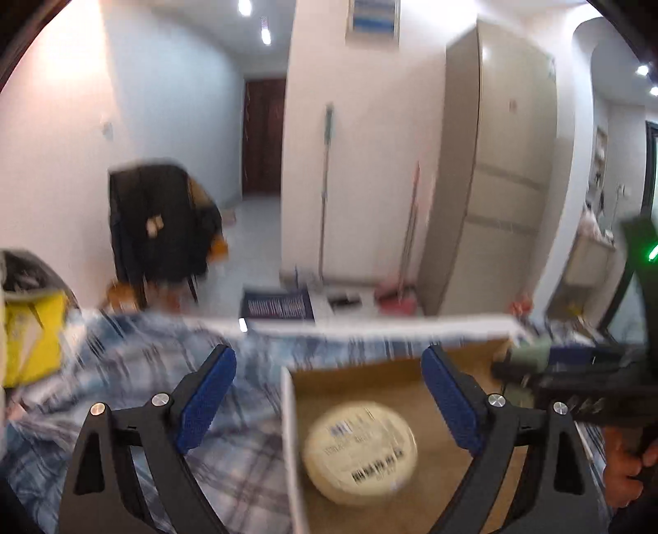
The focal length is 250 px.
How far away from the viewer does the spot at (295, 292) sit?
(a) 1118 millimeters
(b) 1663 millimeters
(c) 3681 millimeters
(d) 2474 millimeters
(b)
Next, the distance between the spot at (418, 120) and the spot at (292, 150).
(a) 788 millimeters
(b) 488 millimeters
(a)
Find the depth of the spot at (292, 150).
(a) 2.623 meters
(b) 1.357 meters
(b)
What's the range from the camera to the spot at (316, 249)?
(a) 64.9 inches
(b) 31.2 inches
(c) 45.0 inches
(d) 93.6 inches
(a)
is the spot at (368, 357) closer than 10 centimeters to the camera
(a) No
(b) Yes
(a)
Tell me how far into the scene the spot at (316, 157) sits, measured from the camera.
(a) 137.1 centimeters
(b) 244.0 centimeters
(a)
